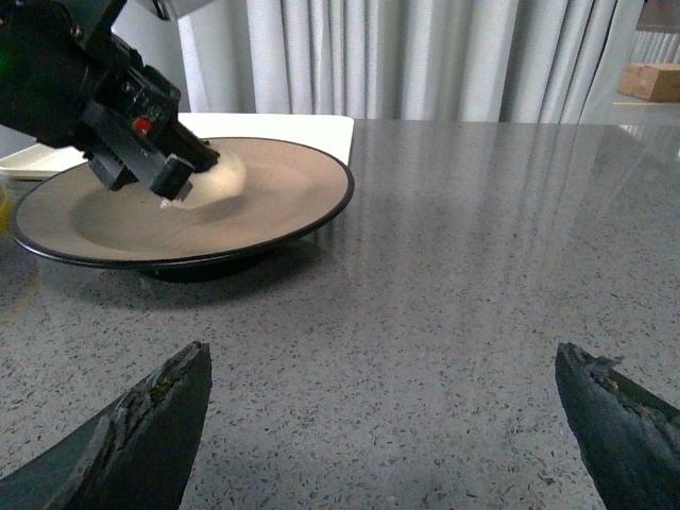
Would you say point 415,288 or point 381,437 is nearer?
point 381,437

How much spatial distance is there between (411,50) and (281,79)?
20.8 centimetres

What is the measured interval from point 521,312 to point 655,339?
70mm

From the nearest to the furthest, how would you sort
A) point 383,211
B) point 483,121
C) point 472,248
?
1. point 472,248
2. point 383,211
3. point 483,121

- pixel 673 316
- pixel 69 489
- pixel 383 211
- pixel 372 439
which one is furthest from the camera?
pixel 383 211

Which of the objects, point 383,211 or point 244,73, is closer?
point 383,211

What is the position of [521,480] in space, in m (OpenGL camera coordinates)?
(0.069, -0.084, -0.160)

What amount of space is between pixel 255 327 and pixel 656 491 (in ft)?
0.64

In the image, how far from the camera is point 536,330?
23.7 centimetres

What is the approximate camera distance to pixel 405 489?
15.7 centimetres

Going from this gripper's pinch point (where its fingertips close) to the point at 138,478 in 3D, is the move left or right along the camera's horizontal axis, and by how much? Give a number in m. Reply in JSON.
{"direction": "left", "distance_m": 0.042}

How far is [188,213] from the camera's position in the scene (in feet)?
1.12

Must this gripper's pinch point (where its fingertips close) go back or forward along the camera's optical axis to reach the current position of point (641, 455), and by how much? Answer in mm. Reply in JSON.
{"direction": "back", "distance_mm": 26}

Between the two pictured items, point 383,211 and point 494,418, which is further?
point 383,211

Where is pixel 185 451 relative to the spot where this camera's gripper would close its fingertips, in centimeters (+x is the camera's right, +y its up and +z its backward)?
(-4.0, -1.7, 1.4)

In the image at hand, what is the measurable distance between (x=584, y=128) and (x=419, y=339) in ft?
2.00

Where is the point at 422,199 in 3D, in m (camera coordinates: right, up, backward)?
(0.079, 0.059, -0.407)

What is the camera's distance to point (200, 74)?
2.199 feet

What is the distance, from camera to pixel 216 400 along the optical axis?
0.632ft

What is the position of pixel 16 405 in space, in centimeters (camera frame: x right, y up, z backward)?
(-14.6, -6.6, -19.0)

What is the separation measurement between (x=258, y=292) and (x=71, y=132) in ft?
0.44

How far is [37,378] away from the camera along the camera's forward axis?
0.668 ft

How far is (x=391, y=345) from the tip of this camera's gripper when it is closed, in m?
0.13

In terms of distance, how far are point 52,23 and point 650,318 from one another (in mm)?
353

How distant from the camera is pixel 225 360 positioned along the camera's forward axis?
0.21 m

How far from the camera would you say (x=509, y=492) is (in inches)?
6.13

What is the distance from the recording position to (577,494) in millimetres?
155
